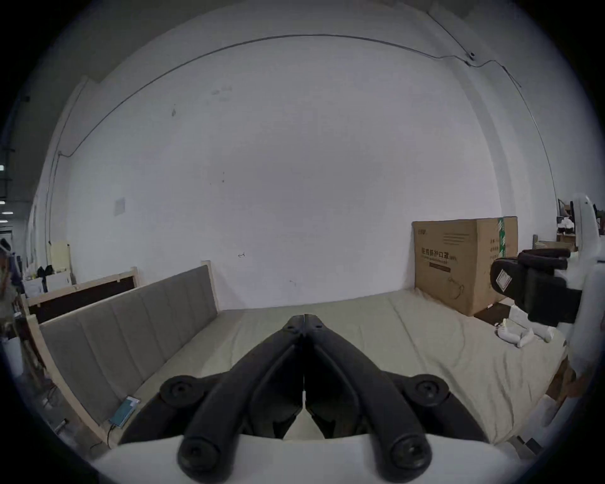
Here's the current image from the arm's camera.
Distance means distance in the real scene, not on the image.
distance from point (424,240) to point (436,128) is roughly 1079 millimetres
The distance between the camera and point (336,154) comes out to 1152 millimetres.
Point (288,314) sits 1067 millimetres from the camera.
